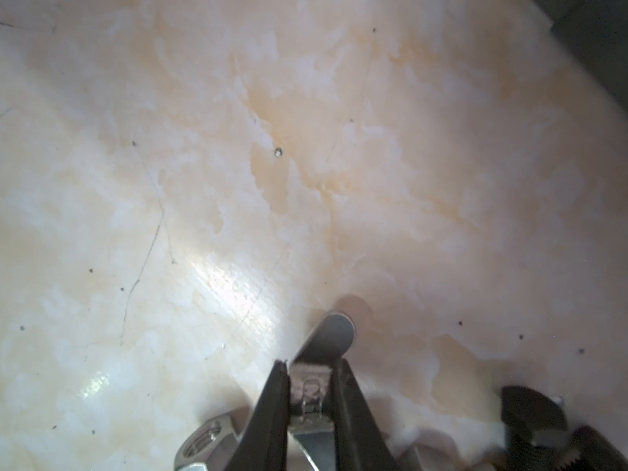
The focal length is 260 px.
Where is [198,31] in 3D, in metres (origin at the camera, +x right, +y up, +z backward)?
(-0.050, 0.082, -0.109)

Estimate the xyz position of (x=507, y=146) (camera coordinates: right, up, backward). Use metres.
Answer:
(0.074, 0.032, -0.101)

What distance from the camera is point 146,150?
0.12 meters

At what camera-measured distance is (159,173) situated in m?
0.12

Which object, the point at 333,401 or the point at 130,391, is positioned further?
the point at 130,391

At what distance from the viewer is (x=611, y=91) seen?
0.09 m

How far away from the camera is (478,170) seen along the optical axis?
0.337 ft

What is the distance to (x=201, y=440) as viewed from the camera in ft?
0.36

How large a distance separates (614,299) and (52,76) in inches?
9.93

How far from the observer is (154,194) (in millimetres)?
118

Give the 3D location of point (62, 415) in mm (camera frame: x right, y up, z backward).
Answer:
(-124, -83, -133)

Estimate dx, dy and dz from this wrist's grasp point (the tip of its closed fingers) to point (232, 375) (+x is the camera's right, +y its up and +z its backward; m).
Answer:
(-0.035, -0.012, -0.025)

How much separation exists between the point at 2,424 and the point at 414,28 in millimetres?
262

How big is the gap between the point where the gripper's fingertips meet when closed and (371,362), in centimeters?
3.1

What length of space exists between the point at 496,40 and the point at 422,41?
0.088 ft

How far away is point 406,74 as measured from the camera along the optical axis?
0.10 meters

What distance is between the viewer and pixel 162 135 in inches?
4.52

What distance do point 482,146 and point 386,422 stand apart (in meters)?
0.11

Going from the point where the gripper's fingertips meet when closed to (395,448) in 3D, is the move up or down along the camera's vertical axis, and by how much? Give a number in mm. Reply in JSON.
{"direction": "down", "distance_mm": 37}

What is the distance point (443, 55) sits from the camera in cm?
10.0

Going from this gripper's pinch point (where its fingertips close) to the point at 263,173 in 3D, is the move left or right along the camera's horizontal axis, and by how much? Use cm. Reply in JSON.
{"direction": "left", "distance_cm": 1.9}

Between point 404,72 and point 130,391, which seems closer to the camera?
point 404,72

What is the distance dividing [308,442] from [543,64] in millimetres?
156
